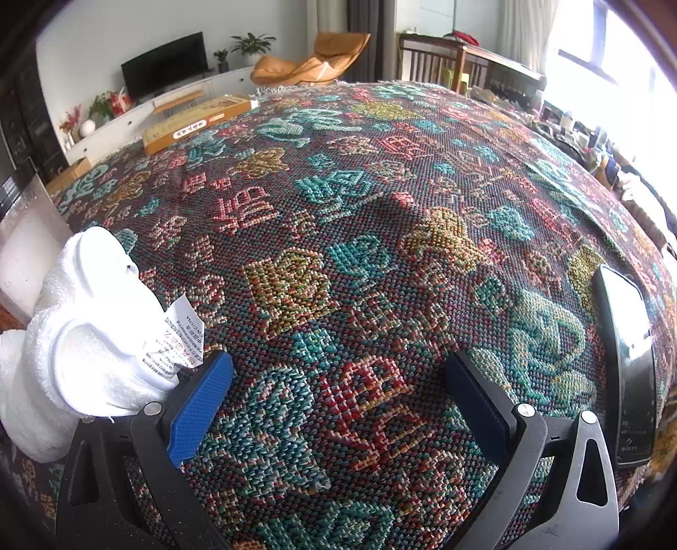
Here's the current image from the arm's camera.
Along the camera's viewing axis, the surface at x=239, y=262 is 15 cm out.
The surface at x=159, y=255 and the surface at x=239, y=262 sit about 7 cm from each other.
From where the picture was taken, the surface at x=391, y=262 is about 14 cm away.
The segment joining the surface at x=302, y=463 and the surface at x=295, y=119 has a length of 34 cm.
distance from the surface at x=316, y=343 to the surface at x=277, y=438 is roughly 5 cm
